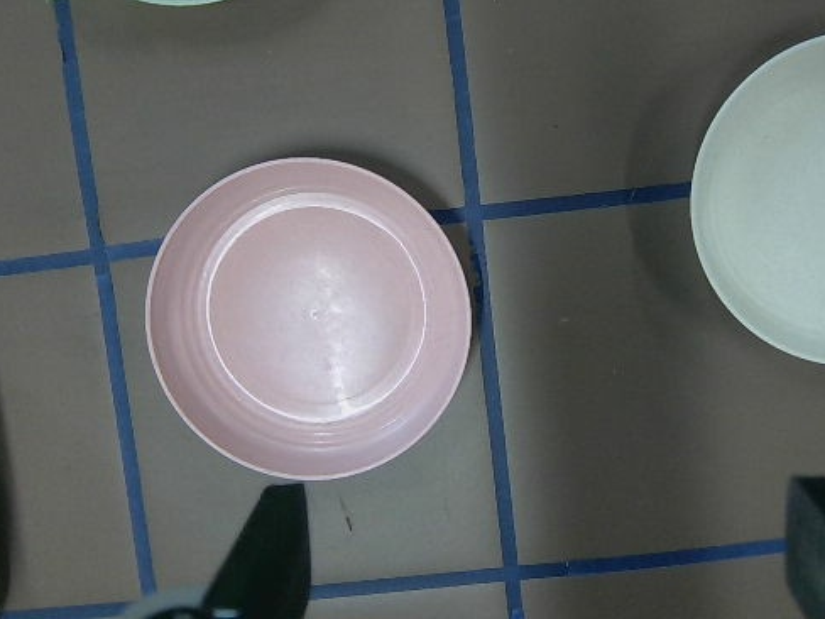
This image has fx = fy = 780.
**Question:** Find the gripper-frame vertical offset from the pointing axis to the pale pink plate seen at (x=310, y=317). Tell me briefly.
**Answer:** It's 4.6 centimetres down.

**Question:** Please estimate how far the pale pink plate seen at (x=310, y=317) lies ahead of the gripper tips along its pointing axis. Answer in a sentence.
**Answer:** In the pointing direction, the distance still to close between the jaws and the pale pink plate seen at (x=310, y=317) is 34.1 centimetres.

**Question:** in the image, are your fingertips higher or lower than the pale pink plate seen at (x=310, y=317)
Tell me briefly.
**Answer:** In the image, the fingertips appear lower than the pale pink plate seen at (x=310, y=317).

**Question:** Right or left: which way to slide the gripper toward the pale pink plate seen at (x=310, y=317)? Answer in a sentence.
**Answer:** To line up with the pale pink plate seen at (x=310, y=317), the gripper must shift left.

